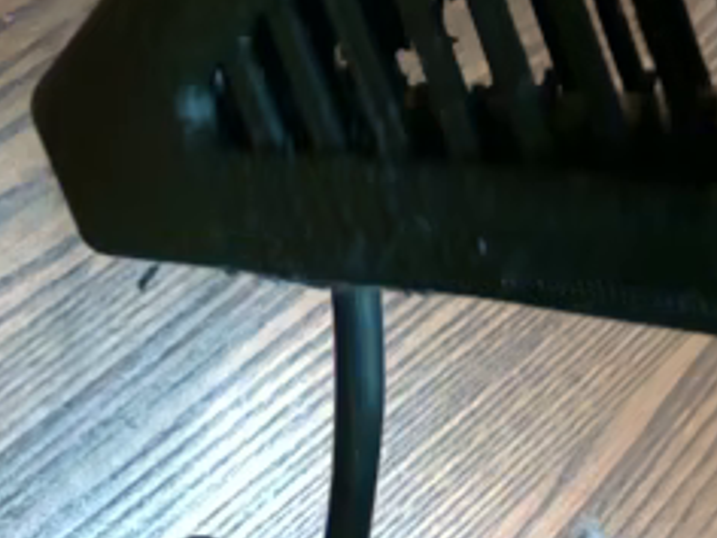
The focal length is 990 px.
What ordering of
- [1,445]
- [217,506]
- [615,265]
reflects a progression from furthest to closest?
[217,506] → [1,445] → [615,265]

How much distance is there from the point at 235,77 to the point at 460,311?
0.133m

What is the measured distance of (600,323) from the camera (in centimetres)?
22.3

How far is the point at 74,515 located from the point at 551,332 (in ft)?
0.343

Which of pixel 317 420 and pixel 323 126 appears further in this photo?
pixel 317 420

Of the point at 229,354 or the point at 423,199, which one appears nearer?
the point at 423,199

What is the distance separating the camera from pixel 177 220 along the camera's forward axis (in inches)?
3.12

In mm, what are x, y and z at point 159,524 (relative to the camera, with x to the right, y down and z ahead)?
(-35, 45, 177)

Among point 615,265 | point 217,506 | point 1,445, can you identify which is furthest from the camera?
point 217,506

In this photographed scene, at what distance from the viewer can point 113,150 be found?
81 mm

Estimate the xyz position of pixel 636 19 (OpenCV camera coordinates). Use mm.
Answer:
(18, -16, 62)

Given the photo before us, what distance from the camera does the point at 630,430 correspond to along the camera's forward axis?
236mm

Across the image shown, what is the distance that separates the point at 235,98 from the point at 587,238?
2.9 cm

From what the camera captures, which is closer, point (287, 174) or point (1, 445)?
point (287, 174)

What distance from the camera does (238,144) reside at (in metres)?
0.075

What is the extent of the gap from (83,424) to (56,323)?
18 mm

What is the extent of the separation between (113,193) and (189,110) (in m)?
0.012

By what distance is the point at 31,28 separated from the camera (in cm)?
14.6

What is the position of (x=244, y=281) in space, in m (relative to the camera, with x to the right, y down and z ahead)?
(-0.020, 0.002, 0.174)

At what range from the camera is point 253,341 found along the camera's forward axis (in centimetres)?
17.8

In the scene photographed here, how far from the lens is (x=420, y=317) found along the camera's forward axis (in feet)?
0.641

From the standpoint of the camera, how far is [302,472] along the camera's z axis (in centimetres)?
19.0

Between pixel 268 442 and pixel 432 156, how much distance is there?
126mm
